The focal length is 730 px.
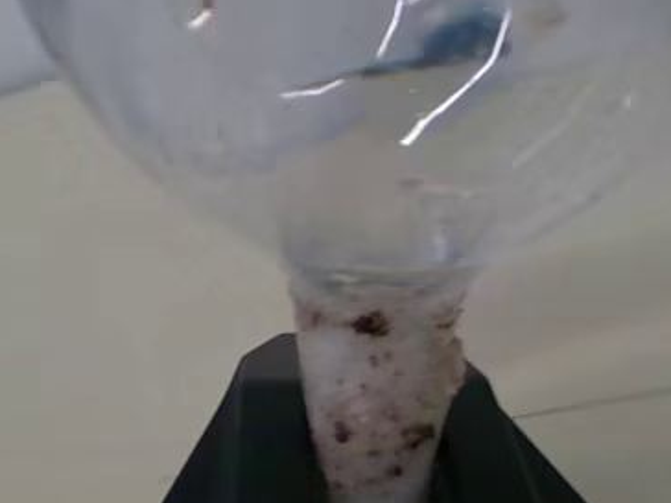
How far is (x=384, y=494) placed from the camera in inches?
2.53

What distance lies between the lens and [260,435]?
0.209 feet

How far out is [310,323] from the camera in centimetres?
6.5

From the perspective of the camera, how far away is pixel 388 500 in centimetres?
6.4

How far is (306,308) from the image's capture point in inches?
2.52

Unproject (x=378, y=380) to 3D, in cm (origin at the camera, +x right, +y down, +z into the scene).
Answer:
(0.4, 1.1, 6.3)

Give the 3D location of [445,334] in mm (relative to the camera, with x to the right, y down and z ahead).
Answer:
(10, 7, 66)

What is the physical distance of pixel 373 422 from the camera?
2.49 inches

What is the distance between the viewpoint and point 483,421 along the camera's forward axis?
2.67 inches

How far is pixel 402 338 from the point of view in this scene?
63 mm

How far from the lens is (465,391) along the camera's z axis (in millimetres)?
71
